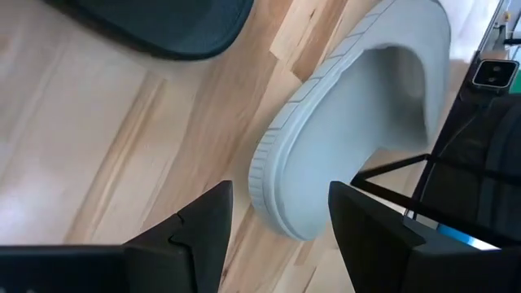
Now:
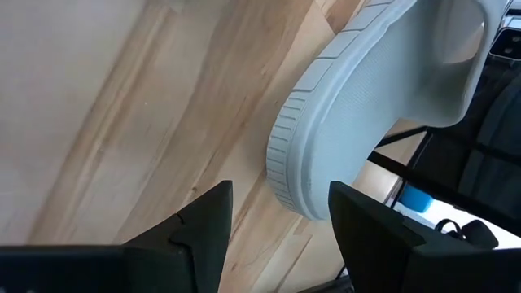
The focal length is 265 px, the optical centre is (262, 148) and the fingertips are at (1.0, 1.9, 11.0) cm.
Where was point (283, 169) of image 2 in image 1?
[260, 192]
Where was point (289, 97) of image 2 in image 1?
[264, 135]
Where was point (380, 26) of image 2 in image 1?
[335, 73]
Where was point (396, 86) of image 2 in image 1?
[367, 119]
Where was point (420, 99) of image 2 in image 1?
[396, 130]
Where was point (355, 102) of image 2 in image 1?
[327, 135]
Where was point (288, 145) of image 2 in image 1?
[263, 172]
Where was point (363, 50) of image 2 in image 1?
[321, 93]
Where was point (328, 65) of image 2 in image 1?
[294, 107]
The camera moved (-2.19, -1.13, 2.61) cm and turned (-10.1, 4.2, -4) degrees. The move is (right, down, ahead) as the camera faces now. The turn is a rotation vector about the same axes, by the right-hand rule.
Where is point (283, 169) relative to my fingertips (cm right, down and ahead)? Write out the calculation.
In image 1: (260, 192)
Lens distortion: small
Without the rotation = (260, 192) rotated by (10.1, -4.2, 4) degrees = (239, 144)
Parallax in x = 239 - 283 = -44 px
Pixels from centre = 239 - 262 = -23 px
Depth = (focal length * move right - pixels from centre * move ahead) / parallax = (265 * (-2.19) - (-23) * 2.61) / (-44) = (-580.35 - (-60.03)) / (-44) = -520.32 / (-44) = 11.8 cm
Right of the camera = (x - centre x) * depth / focal length = (283 - 262) * 11.8 / 265 = 0.9 cm
Down from the camera = (y - centre y) * depth / focal length = (169 - 148) * 11.8 / 265 = 0.9 cm
Offset = (right, down, depth) - fingertips = (0.9, 0.9, 11.8) - (1.0, 1.9, 11.0) = (-0.1, -1.0, 0.8) cm
Between the fingers? maybe
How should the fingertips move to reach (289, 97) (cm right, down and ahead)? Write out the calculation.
In image 1: (264, 135)
Lens distortion: small
Without the rotation = (264, 135) rotated by (10.1, -4.2, 4) degrees = (247, 87)
Parallax in x = 247 - 289 = -42 px
Pixels from centre = 247 - 262 = -15 px
Depth = (focal length * move right - pixels from centre * move ahead) / parallax = (265 * (-2.19) - (-15) * 2.61) / (-42) = (-580.35 - (-39.15)) / (-42) = -541.2 / (-42) = 12.9 cm
Right of the camera = (x - centre x) * depth / focal length = (289 - 262) * 12.9 / 265 = 1.3 cm
Down from the camera = (y - centre y) * depth / focal length = (97 - 148) * 12.9 / 265 = -2.5 cm
Offset = (right, down, depth) - fingertips = (1.3, -2.5, 12.9) - (1.0, 1.9, 11.0) = (0.3, -4.4, 1.9) cm
Between the fingers? no
